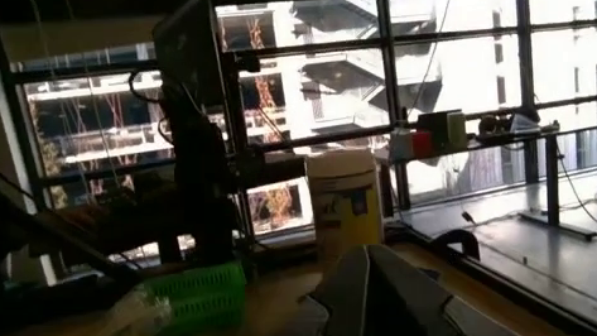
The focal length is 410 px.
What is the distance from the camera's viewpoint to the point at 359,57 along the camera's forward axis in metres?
3.678

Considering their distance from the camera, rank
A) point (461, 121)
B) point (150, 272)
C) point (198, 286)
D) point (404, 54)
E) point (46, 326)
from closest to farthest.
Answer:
point (198, 286)
point (46, 326)
point (150, 272)
point (461, 121)
point (404, 54)

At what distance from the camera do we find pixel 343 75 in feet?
12.048

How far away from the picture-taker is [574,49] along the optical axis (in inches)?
156.51

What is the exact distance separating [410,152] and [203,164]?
192.2cm

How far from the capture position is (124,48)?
129.99 inches

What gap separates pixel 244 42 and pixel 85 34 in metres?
1.186

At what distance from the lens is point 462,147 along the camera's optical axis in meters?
2.419

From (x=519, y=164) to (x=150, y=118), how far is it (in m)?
3.370

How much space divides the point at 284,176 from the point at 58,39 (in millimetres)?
2833

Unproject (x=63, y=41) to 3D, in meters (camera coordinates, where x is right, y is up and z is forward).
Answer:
(-1.743, 0.943, 3.233)

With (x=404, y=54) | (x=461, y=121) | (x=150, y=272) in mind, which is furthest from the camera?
(x=404, y=54)

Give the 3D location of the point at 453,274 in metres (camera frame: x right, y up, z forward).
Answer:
(0.239, -0.164, 0.602)

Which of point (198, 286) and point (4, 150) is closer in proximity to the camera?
point (198, 286)

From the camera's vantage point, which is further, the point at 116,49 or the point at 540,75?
the point at 540,75

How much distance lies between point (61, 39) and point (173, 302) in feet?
10.833

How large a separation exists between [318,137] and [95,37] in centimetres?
190.7

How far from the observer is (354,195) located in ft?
1.884

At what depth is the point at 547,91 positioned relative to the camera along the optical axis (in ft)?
13.037

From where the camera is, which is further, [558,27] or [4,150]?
[558,27]

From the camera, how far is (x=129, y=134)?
335.8 centimetres

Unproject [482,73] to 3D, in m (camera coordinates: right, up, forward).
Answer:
(1.799, 0.917, 3.873)

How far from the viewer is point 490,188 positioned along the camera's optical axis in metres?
3.787
